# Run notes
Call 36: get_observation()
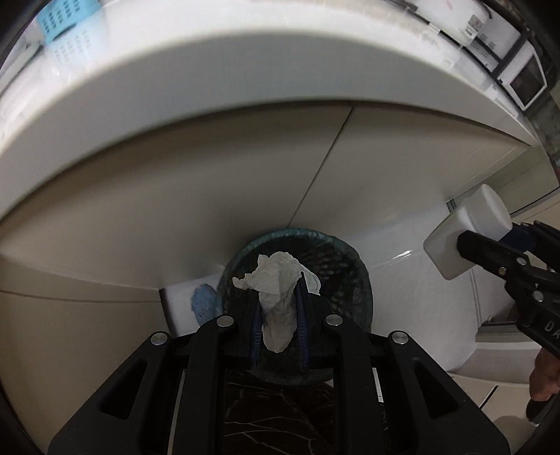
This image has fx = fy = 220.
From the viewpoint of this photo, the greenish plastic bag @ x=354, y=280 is 38.2cm away.
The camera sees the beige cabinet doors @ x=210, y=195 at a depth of 19.4cm.
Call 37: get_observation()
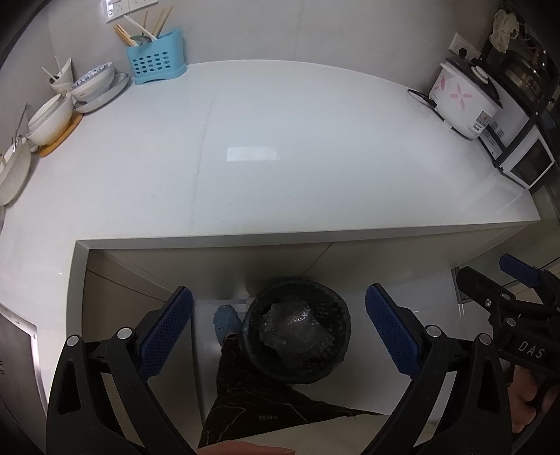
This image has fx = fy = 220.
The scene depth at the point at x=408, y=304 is 105.7cm.
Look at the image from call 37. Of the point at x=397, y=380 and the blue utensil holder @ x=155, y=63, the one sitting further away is the point at x=397, y=380.
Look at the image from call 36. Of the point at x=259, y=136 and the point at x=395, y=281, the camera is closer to the point at x=259, y=136.
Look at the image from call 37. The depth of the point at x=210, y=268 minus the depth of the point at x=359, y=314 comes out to -58.3cm.
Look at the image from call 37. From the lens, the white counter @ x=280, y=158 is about 30.3cm away.
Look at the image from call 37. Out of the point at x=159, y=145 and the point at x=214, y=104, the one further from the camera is the point at x=214, y=104.
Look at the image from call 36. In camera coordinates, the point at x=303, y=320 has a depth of 8.2cm.
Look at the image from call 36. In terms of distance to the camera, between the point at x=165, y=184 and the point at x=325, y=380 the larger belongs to the point at x=325, y=380.
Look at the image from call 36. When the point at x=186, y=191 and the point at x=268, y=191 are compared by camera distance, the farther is the point at x=268, y=191.
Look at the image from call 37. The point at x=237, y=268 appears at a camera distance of 43.9cm.
